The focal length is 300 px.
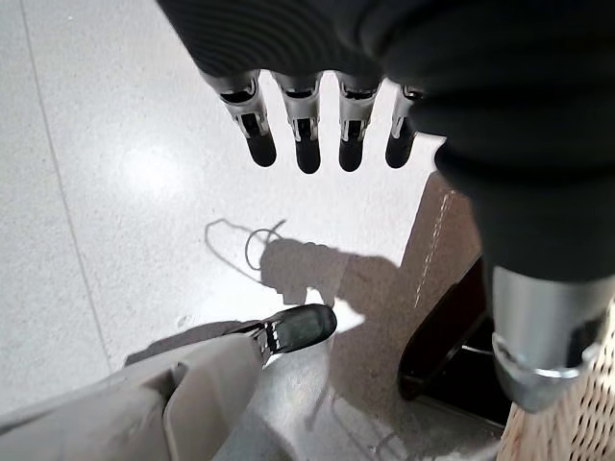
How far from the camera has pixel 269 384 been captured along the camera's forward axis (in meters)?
0.500

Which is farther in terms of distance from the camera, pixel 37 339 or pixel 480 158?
pixel 37 339

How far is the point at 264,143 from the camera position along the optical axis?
156mm

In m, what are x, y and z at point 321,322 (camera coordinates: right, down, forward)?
(0.012, 0.125, 0.503)

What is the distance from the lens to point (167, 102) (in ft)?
1.863

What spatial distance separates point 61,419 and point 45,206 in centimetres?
50.8

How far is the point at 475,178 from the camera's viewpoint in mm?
63

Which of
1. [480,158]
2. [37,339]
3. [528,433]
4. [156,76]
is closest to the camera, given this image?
[480,158]

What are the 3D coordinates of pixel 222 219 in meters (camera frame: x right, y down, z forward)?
(-0.164, -0.051, 0.539)

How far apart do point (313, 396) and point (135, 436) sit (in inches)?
15.58

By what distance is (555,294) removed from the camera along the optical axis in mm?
69

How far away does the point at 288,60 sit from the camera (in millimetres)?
80

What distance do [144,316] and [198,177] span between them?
25.5 cm

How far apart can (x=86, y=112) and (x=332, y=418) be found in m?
0.689

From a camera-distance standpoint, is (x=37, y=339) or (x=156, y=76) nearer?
(x=37, y=339)

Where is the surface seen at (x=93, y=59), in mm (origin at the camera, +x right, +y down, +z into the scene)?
(-417, -358, 568)

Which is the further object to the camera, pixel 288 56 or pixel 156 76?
pixel 156 76

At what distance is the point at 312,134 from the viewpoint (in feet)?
0.550

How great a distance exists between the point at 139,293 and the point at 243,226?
0.201m

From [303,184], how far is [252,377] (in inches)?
14.20

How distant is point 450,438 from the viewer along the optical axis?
0.509 meters

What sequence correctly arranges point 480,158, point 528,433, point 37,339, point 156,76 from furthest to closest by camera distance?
point 156,76, point 37,339, point 528,433, point 480,158

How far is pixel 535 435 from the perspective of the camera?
0.183 metres
